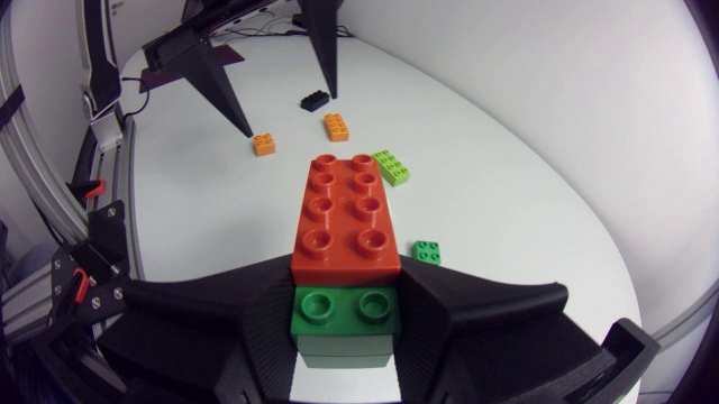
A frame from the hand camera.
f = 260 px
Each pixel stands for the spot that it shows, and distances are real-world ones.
distance pixel <223, 124> and pixel <219, 158> Estimated: 10.7 centimeters.
Let me know how far beyond pixel <219, 158> pixel <529, 177> sits along the viewing direction. 10.8 centimeters behind.
Quick one: pixel <294, 17> or pixel <223, 124>, which is farther out from the camera? My answer is pixel <294, 17>.
If you stretched a string from pixel <297, 192> straight to pixel <314, 244>, how long would it be? approx 29.1 centimeters
Are the camera and pixel <297, 192> less than 80 centimeters apart? Write 1 for yes and 0 for no. 1
I'd like the distance from the camera to pixel <314, 244>. I'd estimate 7.5 centimeters.
How much distance lies between pixel <529, 177> and pixel <517, 132>, point to point? My estimate is 21.0 centimeters.
